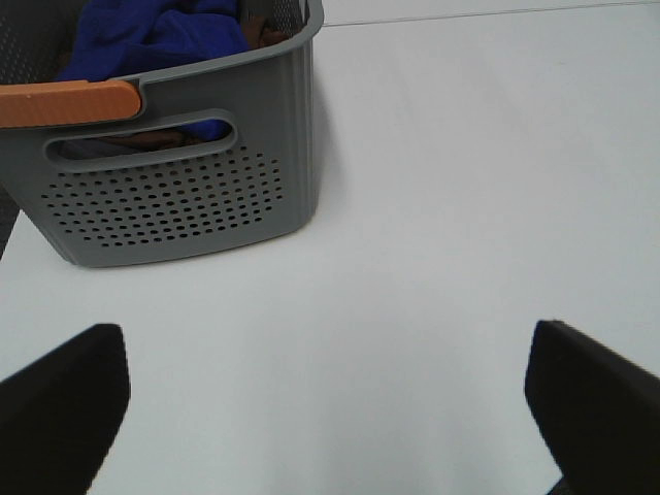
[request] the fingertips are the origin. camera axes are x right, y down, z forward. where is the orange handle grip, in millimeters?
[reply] -148, -101, 171
